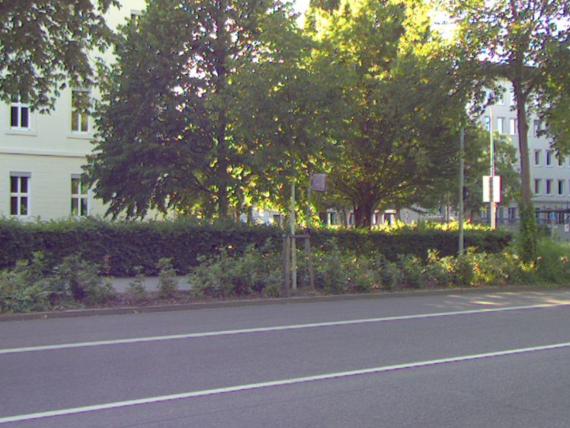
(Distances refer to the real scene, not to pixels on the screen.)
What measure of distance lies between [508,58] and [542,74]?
1.06m

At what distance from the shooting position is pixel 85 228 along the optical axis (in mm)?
19502

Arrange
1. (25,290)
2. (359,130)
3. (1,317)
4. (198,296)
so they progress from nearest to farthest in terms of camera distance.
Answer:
(1,317) → (25,290) → (198,296) → (359,130)

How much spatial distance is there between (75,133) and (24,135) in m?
2.56

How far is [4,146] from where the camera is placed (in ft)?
107

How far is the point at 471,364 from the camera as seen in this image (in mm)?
8123

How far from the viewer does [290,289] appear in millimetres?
16469

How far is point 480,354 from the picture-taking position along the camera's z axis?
28.6ft

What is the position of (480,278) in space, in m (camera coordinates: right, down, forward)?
(4.99, 1.60, 20.60)

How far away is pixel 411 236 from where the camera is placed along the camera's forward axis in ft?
91.1

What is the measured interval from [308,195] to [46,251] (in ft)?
40.0

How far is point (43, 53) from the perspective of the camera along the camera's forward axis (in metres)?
12.3

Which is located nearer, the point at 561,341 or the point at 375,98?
the point at 561,341

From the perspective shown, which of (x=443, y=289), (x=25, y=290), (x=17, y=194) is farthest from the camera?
(x=17, y=194)

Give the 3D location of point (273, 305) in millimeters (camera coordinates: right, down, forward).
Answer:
(-247, 1610, 13869)

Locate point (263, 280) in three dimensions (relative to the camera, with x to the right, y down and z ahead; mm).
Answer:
(-507, 1382, 16295)

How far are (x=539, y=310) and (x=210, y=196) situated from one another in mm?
13417

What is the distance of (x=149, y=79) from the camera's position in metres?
24.8

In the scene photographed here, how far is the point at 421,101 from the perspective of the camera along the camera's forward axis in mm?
23637

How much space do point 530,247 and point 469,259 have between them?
2.87 meters

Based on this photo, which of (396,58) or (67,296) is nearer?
(67,296)

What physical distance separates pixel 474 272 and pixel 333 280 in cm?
574

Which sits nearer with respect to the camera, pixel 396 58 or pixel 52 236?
pixel 52 236
